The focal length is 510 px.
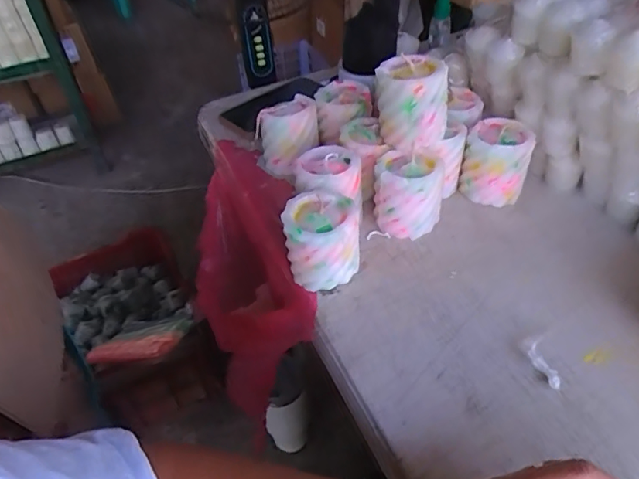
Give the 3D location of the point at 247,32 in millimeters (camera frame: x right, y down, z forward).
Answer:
(-152, -434, 1061)

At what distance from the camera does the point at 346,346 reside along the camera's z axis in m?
0.438

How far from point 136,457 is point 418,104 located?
38.0cm

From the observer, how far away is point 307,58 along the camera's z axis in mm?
2136

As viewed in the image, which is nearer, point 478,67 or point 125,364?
point 478,67

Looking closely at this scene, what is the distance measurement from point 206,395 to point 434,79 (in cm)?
97.5

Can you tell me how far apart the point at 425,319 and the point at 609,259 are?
0.657 feet

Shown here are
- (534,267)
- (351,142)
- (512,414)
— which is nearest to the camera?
(512,414)

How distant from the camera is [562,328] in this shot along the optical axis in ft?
1.411

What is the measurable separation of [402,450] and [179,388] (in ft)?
2.937

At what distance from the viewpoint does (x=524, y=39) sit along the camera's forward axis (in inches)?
20.53

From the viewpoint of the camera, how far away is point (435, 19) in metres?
0.693

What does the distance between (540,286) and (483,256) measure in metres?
0.059

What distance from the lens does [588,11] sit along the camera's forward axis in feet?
1.569

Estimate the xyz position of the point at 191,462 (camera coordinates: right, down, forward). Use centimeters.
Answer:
(-8.5, 14.7, 33.4)

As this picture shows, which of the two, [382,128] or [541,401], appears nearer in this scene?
[541,401]

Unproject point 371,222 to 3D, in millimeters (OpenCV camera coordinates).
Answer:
(57, -18, 548)

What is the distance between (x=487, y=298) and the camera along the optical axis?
458 millimetres

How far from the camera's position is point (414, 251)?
0.515 m

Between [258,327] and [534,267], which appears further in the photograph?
[258,327]

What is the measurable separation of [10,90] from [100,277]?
109.6cm

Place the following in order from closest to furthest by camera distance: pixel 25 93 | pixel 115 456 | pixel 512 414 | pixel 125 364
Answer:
1. pixel 115 456
2. pixel 512 414
3. pixel 125 364
4. pixel 25 93

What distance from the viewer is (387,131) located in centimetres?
52.4
